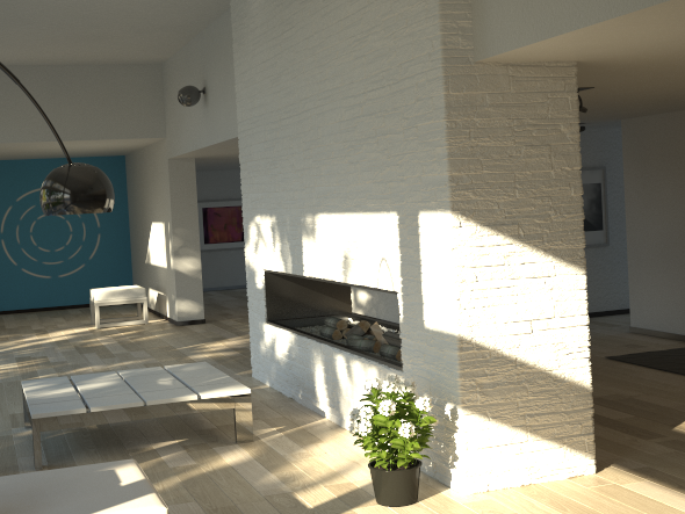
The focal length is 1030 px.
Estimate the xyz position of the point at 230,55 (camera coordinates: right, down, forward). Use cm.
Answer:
(-96, -174, 879)

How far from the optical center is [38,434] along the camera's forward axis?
556 centimetres

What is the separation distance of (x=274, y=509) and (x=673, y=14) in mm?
2662

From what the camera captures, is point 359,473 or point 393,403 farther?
point 359,473

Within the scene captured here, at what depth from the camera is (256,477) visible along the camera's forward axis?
5.18m

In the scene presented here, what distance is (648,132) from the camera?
9056 mm

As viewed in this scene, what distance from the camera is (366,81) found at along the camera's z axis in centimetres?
544

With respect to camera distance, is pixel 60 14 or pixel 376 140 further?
pixel 60 14

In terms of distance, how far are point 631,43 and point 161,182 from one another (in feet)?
28.6

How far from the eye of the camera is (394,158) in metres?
5.18

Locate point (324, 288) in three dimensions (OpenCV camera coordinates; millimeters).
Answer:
(-138, 238, 7843)

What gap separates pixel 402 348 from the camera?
5248 millimetres

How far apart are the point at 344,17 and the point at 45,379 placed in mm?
3039

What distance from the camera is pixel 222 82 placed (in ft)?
30.0

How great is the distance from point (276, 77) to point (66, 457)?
9.37 feet

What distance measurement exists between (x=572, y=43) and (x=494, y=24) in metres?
0.39

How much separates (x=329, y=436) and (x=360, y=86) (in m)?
2.02

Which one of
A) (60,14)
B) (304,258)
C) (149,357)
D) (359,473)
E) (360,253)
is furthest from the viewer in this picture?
(149,357)

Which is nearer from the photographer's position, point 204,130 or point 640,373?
point 640,373

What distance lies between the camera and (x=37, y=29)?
918 cm

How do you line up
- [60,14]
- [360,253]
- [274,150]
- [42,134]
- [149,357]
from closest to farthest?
1. [360,253]
2. [274,150]
3. [60,14]
4. [149,357]
5. [42,134]

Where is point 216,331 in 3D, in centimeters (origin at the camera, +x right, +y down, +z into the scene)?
(-139, 82, 1132)

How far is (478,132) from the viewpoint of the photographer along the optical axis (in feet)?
15.3
